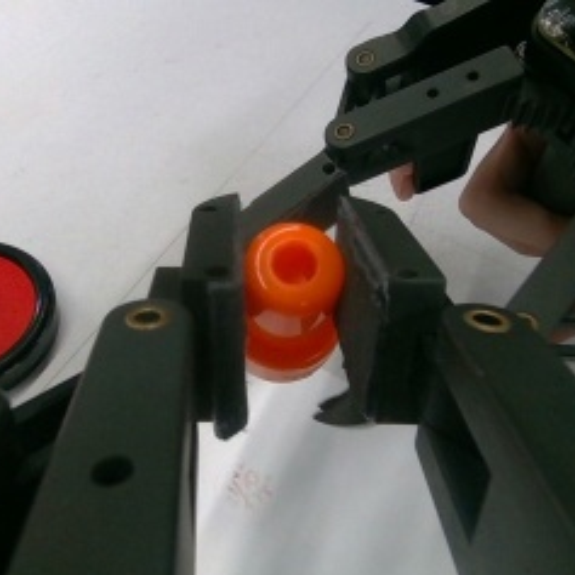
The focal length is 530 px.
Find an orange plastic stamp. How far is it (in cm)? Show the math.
Pixel: (292, 297)
Endpoints: (294, 224), (294, 379)
Apparent span = 379 - 224 = 155 px
Physical span ≈ 3.3 cm
Distance from the camera = focal length · physical span / apparent span = 530 · 3.3 / 155 = 11.3 cm
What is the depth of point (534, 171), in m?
0.162
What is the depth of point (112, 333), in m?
0.075
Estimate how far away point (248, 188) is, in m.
0.268
